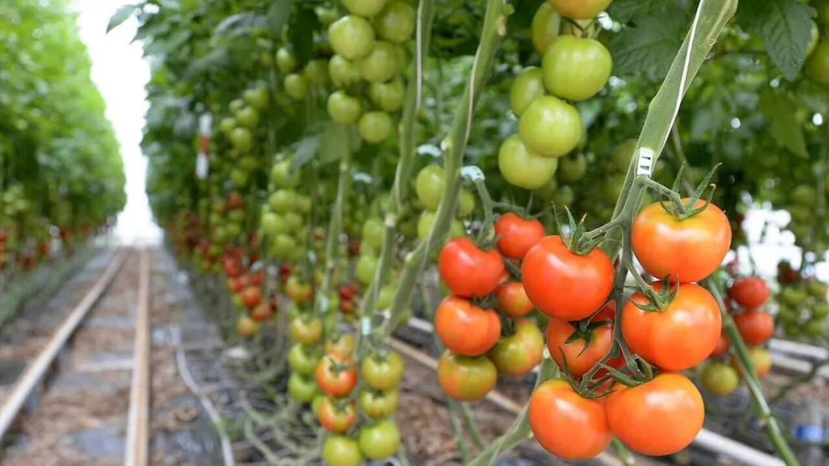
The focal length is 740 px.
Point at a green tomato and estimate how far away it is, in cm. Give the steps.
Location: (576, 67)
Edges: (543, 70), (612, 64)
Span in the image = sqrt((612 - 543)^2 + (70 - 64)^2) = 69 px
Physical span: about 6.3 cm
Depth = focal length * physical span / span in the image = 740 * 6.3 / 69 = 67.6 cm
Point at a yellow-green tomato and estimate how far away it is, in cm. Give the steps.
Location: (524, 164)
Edges: (498, 149), (550, 178)
Span in the image = sqrt((550 - 498)^2 + (178 - 149)^2) = 60 px
Physical span: about 5.8 cm
Depth = focal length * physical span / span in the image = 740 * 5.8 / 60 = 71.5 cm
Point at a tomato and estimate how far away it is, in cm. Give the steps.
Location: (681, 242)
Edges: (631, 242), (730, 242)
Span in the image = 730 - 631 = 99 px
Physical span: about 6.7 cm
Depth = focal length * physical span / span in the image = 740 * 6.7 / 99 = 50.1 cm
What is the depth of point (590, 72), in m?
0.664
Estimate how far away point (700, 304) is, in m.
0.503
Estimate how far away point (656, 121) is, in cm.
52.8
